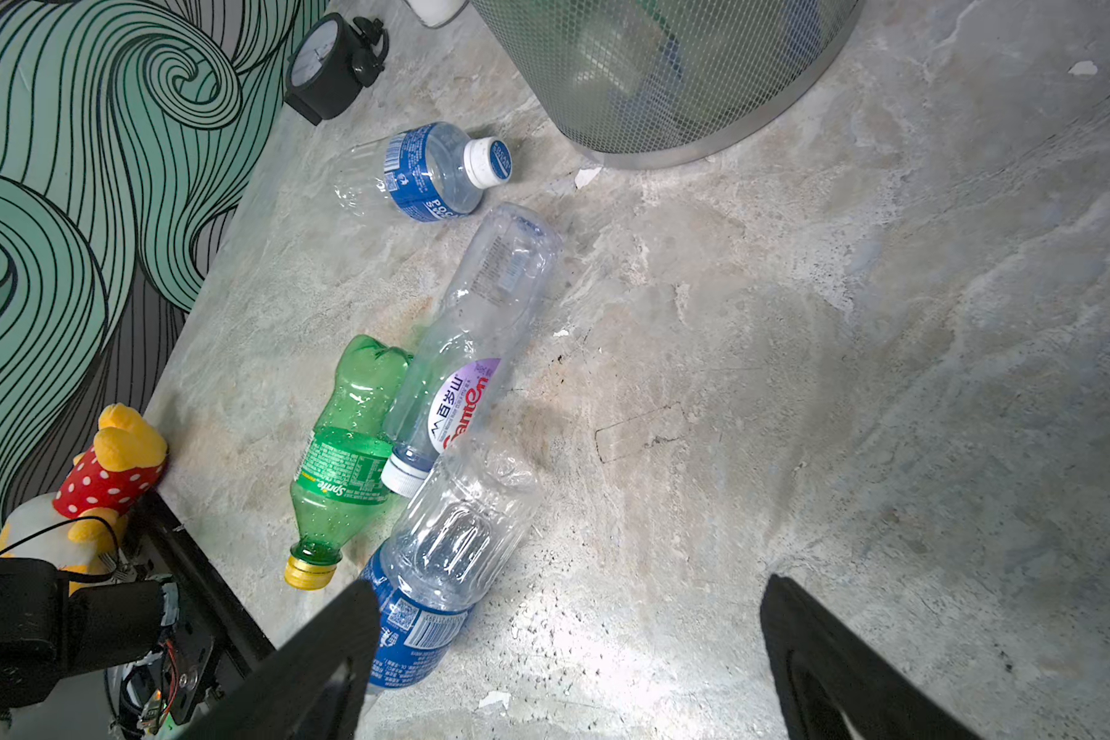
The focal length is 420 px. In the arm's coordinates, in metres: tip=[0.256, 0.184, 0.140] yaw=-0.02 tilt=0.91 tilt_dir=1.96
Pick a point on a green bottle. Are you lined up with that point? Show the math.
Green bottle: pixel (339, 491)
Where the gripper would land if it went straight down: (684, 558)
Error right in the picture ≈ -0.206 m
Error up in the picture ≈ 0.034 m
Picture right, in the arm's axes = (cos(yaw), sin(yaw)) = (cos(-0.02), sin(-0.02)) = (1.000, -0.020)
Picture up, in the arm's axes = (-sin(yaw), cos(yaw)) = (0.020, 1.000)
Move = error right × picture right + error up × picture up = -0.206 × (1.000, -0.020) + 0.034 × (0.020, 1.000) = (-0.205, 0.038) m
New position = tip + move = (0.256, 0.184) + (-0.205, 0.038) = (0.051, 0.222) m
Length of the move = √((-0.205)² + 0.038²) = 0.208 m
Lined up (within 0.02 m)? 0.208 ≥ 0.02, so no
